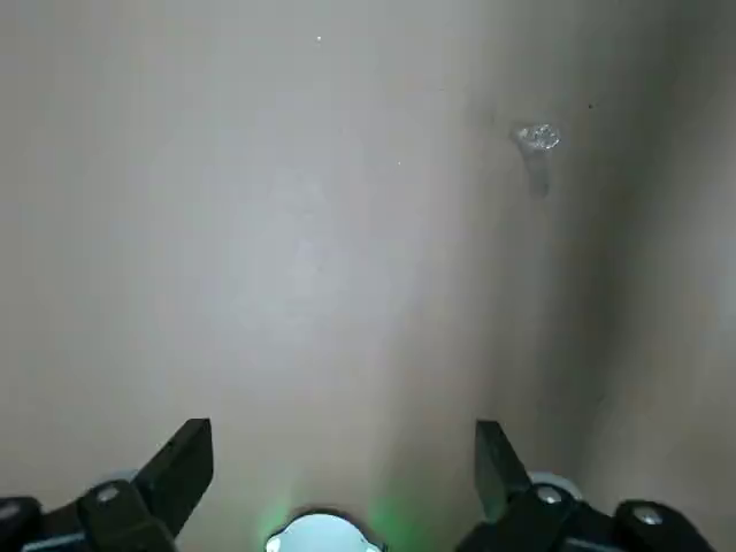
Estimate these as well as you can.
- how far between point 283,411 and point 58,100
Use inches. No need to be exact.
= 20
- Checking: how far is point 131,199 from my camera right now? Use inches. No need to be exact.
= 23
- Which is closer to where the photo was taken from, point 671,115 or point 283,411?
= point 671,115
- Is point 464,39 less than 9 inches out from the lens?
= no
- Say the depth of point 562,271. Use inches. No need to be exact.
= 23
